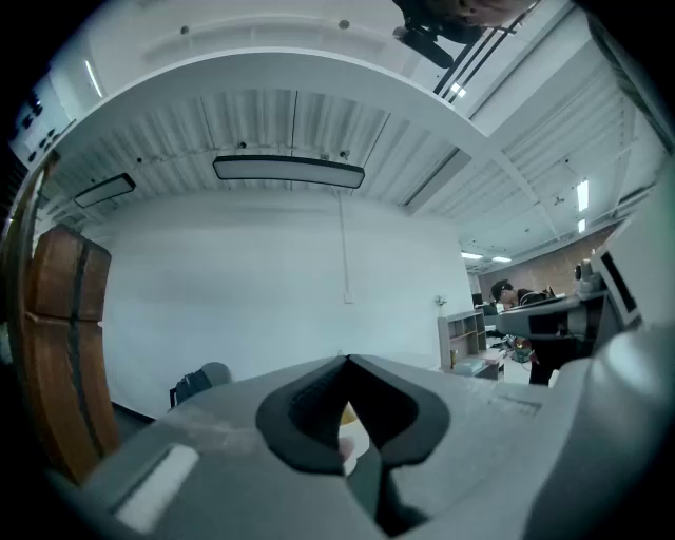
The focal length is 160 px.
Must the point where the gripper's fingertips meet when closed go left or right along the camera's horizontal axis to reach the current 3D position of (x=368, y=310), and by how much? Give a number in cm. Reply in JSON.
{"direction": "right", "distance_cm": 22.7}

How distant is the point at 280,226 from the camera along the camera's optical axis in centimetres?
144.5

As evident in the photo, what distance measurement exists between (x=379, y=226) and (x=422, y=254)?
0.659 meters

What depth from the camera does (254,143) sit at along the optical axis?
1.012 meters

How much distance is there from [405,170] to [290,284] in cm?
159.6

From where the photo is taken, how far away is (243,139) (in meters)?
0.945

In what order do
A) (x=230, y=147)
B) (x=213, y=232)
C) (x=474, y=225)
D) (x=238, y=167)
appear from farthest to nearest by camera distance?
(x=474, y=225)
(x=213, y=232)
(x=230, y=147)
(x=238, y=167)

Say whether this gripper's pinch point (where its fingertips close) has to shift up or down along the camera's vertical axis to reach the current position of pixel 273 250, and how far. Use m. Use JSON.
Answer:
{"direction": "up", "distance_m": 0.258}

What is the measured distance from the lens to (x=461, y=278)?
2.002 metres

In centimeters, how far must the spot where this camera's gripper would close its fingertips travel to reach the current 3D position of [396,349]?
158.3

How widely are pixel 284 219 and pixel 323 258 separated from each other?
0.559m

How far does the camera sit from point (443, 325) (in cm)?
158.6

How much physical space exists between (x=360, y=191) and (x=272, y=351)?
186.2 cm

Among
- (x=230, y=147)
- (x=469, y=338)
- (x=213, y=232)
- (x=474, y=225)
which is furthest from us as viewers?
(x=474, y=225)

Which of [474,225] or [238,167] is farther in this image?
[474,225]

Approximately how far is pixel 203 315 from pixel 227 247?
0.632 metres

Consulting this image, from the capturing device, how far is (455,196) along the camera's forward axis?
1.736m

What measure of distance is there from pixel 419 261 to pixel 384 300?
0.718 meters

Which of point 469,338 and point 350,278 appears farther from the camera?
point 469,338

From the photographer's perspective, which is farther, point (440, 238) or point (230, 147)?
point (440, 238)

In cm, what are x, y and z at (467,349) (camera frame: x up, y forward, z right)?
(-102.2, 168.0, 164.9)

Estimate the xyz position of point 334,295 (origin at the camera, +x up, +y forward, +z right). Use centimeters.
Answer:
(-20.6, 141.4, -7.9)

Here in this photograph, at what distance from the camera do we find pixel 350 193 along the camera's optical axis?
176.3cm

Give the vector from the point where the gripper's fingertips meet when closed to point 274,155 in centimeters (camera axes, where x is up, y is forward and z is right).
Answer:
(87.4, 80.1, -48.8)

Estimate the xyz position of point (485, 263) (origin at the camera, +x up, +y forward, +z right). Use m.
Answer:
(0.317, 4.092, 4.536)

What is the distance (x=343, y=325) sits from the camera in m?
1.363

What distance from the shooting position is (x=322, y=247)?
1510 mm
